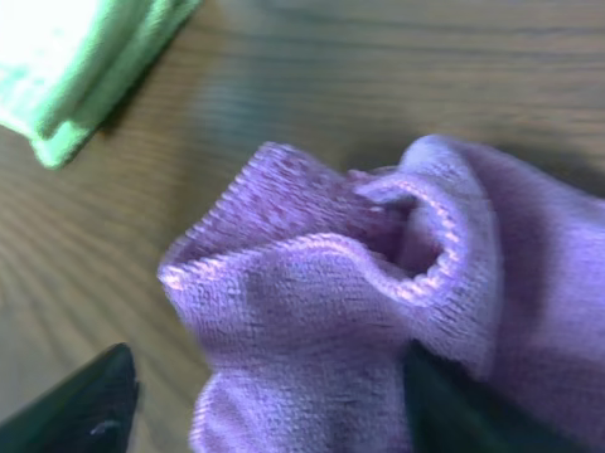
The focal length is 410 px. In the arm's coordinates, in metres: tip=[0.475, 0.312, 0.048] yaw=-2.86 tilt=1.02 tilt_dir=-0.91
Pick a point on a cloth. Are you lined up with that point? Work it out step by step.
Cloth: at (538, 321)
Going straight down, the gripper lands at: (281, 379)
Error right in the picture ≈ 0.059 m
Error up in the picture ≈ 0.013 m
Picture right, in the arm's axes = (cos(yaw), sin(yaw)) = (cos(-2.86), sin(-2.86)) = (-0.961, -0.278)
Picture up, in the arm's axes = (-sin(yaw), cos(yaw)) = (0.278, -0.961)
Move = error right · picture right + error up · picture up = 0.059 · (-0.961, -0.278) + 0.013 · (0.278, -0.961) = (-0.053, -0.029) m
New position = tip + move = (0.475, 0.312) + (-0.053, -0.029) = (0.422, 0.283) m
Length of the move = √((-0.053)² + (-0.029)²) = 0.060 m
Lined up (within 0.02 m)? 0.060 ≥ 0.02, so no
